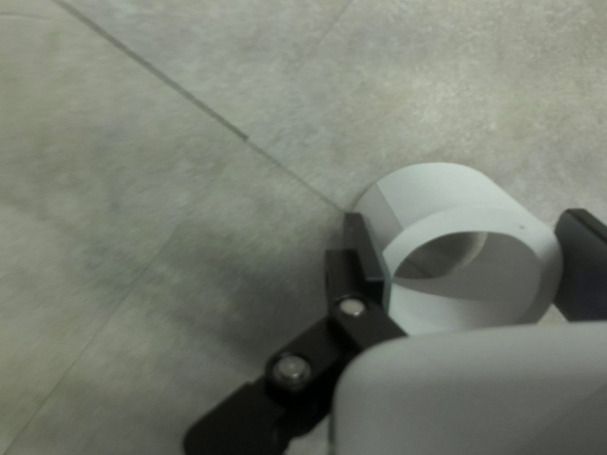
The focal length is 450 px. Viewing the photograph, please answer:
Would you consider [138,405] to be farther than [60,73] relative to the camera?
Yes

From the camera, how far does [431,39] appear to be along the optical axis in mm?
157

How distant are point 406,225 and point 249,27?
0.084 meters

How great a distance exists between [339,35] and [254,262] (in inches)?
3.79

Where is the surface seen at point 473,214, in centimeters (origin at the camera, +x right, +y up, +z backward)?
(5.2, 0.4, -14.0)

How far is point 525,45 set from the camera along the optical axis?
16.0 cm

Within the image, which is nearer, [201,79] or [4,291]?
[201,79]

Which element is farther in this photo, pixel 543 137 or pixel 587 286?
pixel 543 137

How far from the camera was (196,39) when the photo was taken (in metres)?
0.152

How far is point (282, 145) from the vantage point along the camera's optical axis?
0.563 ft

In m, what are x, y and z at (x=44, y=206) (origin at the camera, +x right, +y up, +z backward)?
(-0.102, 0.008, -0.178)

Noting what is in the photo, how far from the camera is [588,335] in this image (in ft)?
0.264

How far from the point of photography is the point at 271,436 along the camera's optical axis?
0.295ft

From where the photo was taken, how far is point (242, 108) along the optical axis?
0.539 feet

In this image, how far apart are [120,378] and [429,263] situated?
0.521 ft

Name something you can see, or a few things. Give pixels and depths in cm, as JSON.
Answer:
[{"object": "hollow white cylinder", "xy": [438, 193], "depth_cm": 15.0}]

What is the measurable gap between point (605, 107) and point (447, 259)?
83 millimetres

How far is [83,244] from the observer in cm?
18.7
